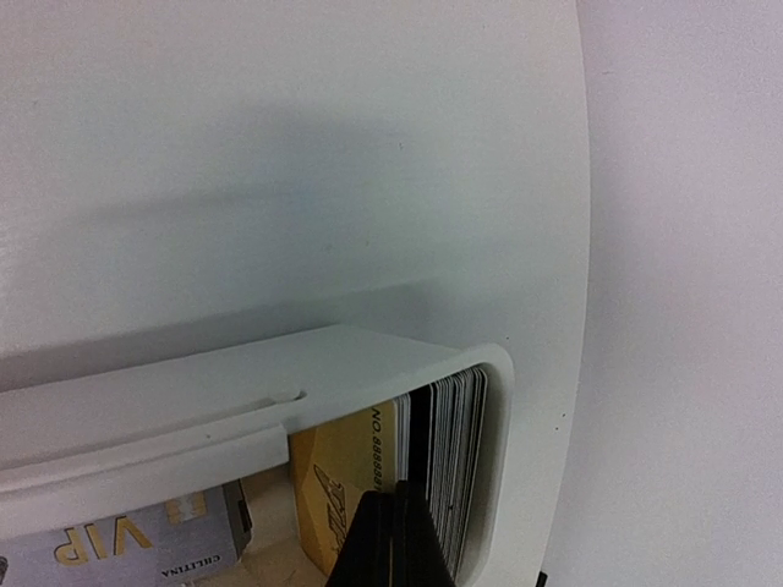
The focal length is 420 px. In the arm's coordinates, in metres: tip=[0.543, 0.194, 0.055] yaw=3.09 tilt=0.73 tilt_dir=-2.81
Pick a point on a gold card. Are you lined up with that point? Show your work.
Gold card: pixel (337, 477)
Spot straight below the gripper: (332, 472)
Gap right in the image ≈ 0.000 m
Gap up in the image ≈ 0.000 m
Image right, in the arm's axes = (cos(yaw), sin(yaw)) = (cos(3.09), sin(3.09)) = (-0.999, 0.052)
Image up, in the arm's axes = (-sin(yaw), cos(yaw)) = (-0.052, -0.999)
Move = gap right × image right + gap up × image up = 0.000 × (-0.999, 0.052) + 0.000 × (-0.052, -0.999) = (0.000, 0.000) m
New position = tip + move = (0.543, 0.194) + (0.000, 0.000) = (0.543, 0.194) m
Distance to move = √(0.000² + 0.000²) = 0.000 m
Lined up (within 0.02 m)? 0.000 < 0.02, so yes
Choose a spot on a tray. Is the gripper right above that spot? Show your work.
Tray: pixel (306, 355)
Spot straight below the gripper: (332, 472)
Gap right in the image ≈ 0.000 m
Gap up in the image ≈ 0.032 m
Image right, in the arm's axes = (cos(yaw), sin(yaw)) = (cos(3.09), sin(3.09)) = (-0.999, 0.052)
Image up, in the arm's axes = (-sin(yaw), cos(yaw)) = (-0.052, -0.999)
Move = gap right × image right + gap up × image up = 0.000 × (-0.999, 0.052) + 0.032 × (-0.052, -0.999) = (-0.002, -0.032) m
New position = tip + move = (0.543, 0.194) + (-0.002, -0.032) = (0.541, 0.162) m
Distance to move = √((-0.002)² + (-0.032)²) = 0.032 m
Lined up (within 0.02 m)? 0.032 ≥ 0.02, so no
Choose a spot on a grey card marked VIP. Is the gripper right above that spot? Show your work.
Grey card marked VIP: pixel (122, 544)
Spot straight below the gripper: (332, 472)
Gap right in the image ≈ -0.061 m
Gap up in the image ≈ -0.010 m
Image right, in the arm's axes = (cos(yaw), sin(yaw)) = (cos(3.09), sin(3.09)) = (-0.999, 0.052)
Image up, in the arm's axes = (-sin(yaw), cos(yaw)) = (-0.052, -0.999)
Move = gap right × image right + gap up × image up = -0.061 × (-0.999, 0.052) + (-0.010) × (-0.052, -0.999) = (0.061, 0.007) m
New position = tip + move = (0.543, 0.194) + (0.061, 0.007) = (0.604, 0.201) m
Distance to move = √(0.061² + 0.007²) = 0.061 m
Lined up (within 0.02 m)? 0.061 ≥ 0.02, so no
